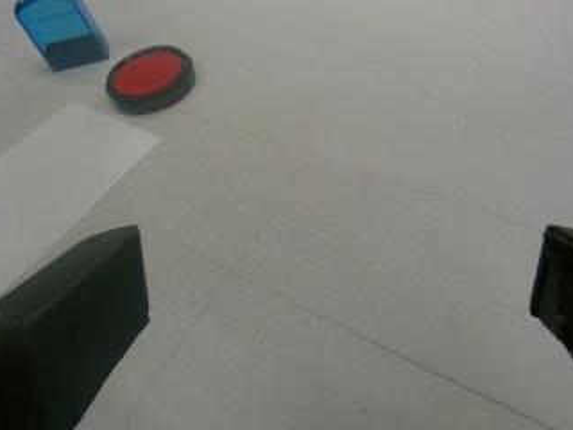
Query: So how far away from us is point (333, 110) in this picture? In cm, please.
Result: 27.2cm
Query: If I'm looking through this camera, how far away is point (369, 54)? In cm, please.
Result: 30.3cm
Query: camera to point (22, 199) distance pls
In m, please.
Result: 0.264m
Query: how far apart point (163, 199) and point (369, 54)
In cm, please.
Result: 19.2cm
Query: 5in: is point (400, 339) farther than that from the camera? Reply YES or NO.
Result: YES
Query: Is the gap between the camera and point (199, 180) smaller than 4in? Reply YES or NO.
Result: NO
